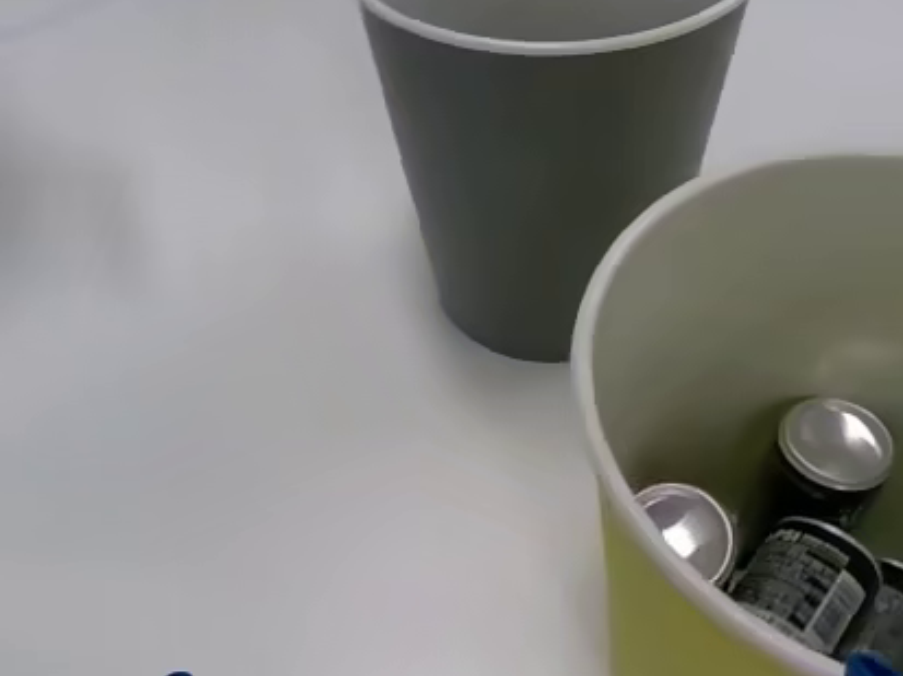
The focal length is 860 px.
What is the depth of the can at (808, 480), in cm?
36.9
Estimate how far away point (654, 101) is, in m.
0.39
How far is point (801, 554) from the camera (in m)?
0.36
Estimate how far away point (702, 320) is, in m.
0.34
